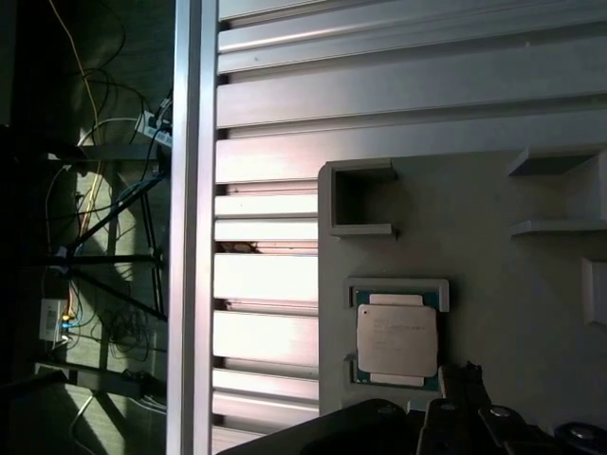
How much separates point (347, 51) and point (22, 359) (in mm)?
1618

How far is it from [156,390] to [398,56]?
131.5cm

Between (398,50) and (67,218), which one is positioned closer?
(398,50)

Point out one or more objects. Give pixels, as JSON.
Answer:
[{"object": "cpu", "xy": [397, 339]}]

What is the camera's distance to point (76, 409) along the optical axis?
4.250 ft

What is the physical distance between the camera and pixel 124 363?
1.256 m

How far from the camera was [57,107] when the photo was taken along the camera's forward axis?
132.4 cm

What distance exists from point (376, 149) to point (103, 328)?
1320 millimetres

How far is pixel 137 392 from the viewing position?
1.211m

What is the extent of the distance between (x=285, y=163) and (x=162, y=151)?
1.127 meters

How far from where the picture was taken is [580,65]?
0.212 meters

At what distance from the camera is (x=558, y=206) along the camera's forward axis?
20.2cm

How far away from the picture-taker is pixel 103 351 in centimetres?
127.6

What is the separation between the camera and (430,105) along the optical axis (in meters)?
0.222

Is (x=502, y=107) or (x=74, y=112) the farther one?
(x=74, y=112)

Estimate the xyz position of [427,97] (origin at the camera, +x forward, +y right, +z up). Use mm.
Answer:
(222, 73, 81)

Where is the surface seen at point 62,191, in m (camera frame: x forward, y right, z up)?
(1.323, -0.860, 0.150)
